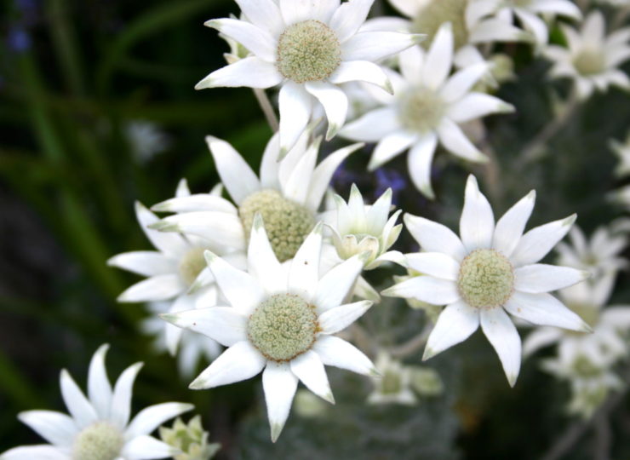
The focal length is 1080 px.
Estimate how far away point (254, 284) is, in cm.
28.4
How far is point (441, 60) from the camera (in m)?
0.34
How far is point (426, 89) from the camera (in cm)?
34.7
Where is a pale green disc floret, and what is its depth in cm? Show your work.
Location: (278, 221)
Opposite edges: (247, 197), (303, 240)
Apparent size = sqrt((303 - 247)^2 + (240 - 197)^2) = 71 px
Actual size ≈ 2.0 cm
Distance = focal length * actual size / apparent size = 1080 * 2.0 / 71 = 30.4 cm
